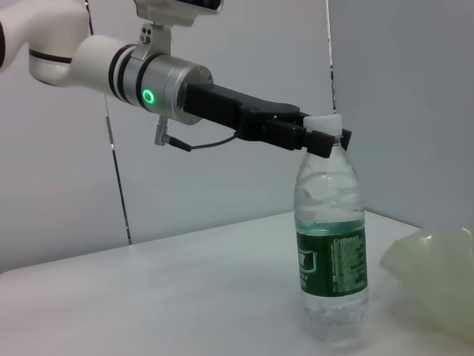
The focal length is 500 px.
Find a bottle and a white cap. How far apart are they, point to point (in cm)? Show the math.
Bottle: at (328, 208), depth ≈ 43.7 cm
White cap: at (328, 124), depth ≈ 43.4 cm
Gap across the image ≈ 7.2 cm
Depth gap = 43.7 - 43.4 = 0.3 cm
Total distance = sqrt(gap across the image^2 + depth gap^2) = sqrt(7.2^2 + 0.3^2) = 7.2 cm
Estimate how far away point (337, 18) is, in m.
0.876
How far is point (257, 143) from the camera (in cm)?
89.9
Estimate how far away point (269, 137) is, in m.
0.435
